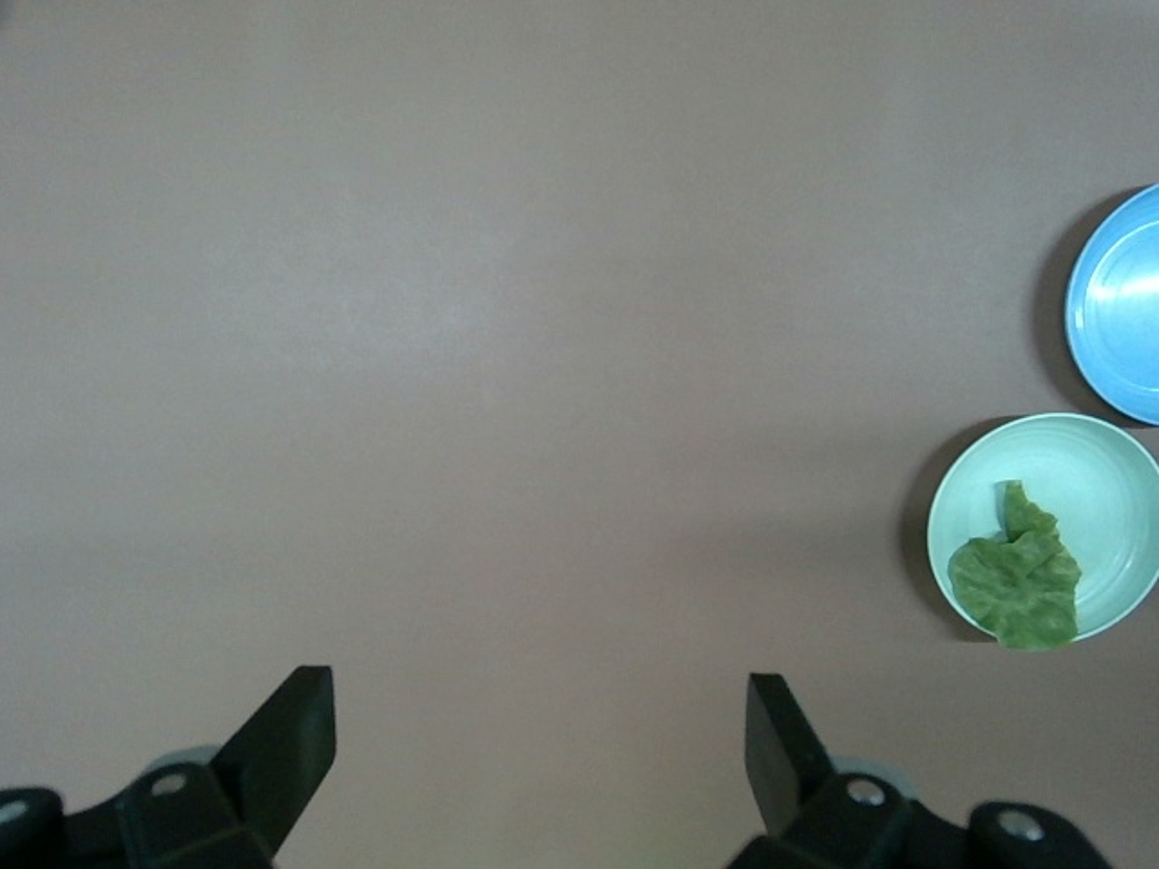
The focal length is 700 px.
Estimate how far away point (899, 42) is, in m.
0.559
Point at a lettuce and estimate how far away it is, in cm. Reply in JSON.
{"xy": [1016, 578], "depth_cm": 59.4}
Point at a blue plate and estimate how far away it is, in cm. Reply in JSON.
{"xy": [1112, 297], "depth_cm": 56.5}
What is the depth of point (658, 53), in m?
0.567
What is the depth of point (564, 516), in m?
0.618
